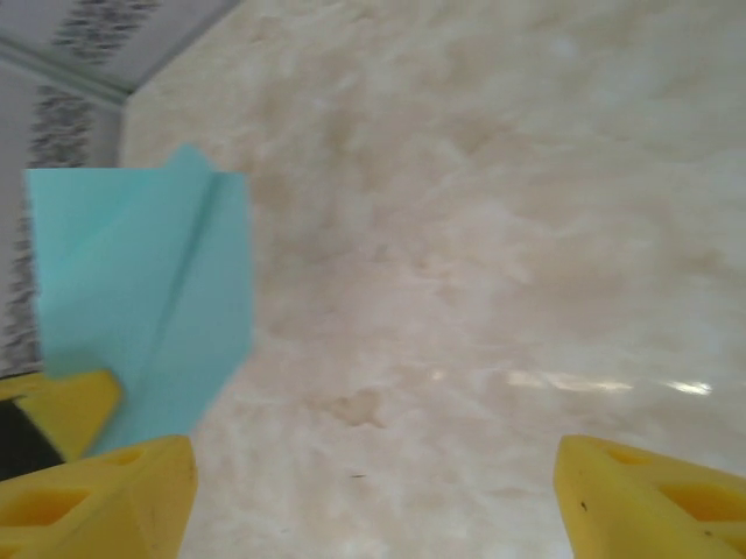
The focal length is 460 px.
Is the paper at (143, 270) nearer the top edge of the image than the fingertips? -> yes
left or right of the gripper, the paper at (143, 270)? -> left
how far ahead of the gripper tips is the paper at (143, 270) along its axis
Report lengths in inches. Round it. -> 5
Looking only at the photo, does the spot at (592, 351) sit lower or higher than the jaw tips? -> higher
